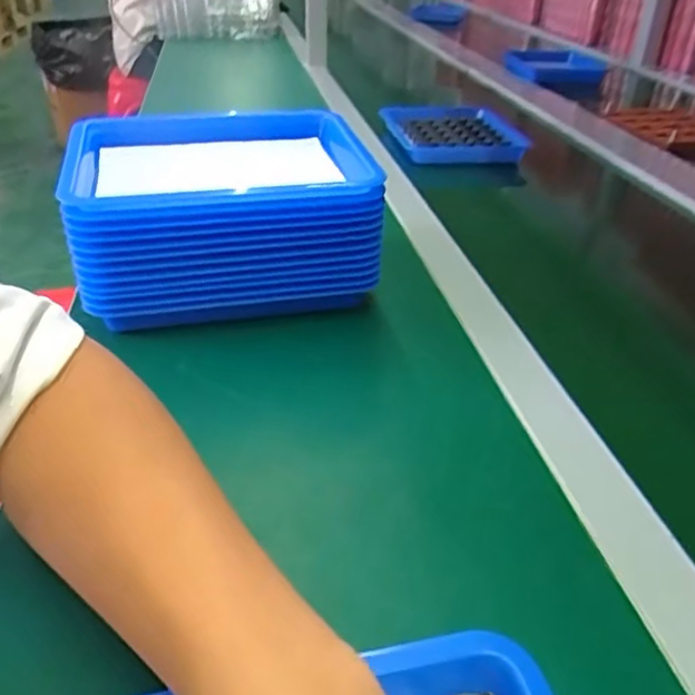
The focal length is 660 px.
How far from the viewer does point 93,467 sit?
9.68 inches

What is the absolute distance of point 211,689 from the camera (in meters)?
0.19

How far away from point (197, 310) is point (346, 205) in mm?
131

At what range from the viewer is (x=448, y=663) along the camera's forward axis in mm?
246

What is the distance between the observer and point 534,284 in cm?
132.7

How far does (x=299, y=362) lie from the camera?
1.499ft

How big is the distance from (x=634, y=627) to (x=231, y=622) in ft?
0.62

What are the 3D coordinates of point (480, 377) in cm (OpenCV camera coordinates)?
(8.8, 2.0, 43.6)

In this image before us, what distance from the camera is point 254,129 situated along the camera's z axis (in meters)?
0.54

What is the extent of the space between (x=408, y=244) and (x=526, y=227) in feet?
2.25

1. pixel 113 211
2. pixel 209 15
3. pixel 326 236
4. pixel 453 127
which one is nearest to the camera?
pixel 113 211

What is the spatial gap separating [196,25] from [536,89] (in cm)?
90.9

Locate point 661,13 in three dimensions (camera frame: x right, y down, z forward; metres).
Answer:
(0.573, -0.610, 1.207)

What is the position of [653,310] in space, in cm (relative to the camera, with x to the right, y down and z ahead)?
(58.5, -7.1, 126.2)

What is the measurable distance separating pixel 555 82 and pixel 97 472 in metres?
1.39

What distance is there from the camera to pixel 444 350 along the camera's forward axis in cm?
47.2

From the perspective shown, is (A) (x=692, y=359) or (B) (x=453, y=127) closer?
(B) (x=453, y=127)

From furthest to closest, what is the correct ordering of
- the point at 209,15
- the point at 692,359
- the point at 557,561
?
1. the point at 209,15
2. the point at 692,359
3. the point at 557,561

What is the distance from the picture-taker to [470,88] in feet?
4.91

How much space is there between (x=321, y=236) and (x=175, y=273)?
103mm

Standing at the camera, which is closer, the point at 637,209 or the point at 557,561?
the point at 557,561

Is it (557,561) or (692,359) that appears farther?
(692,359)

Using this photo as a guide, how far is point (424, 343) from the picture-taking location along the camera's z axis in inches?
18.93
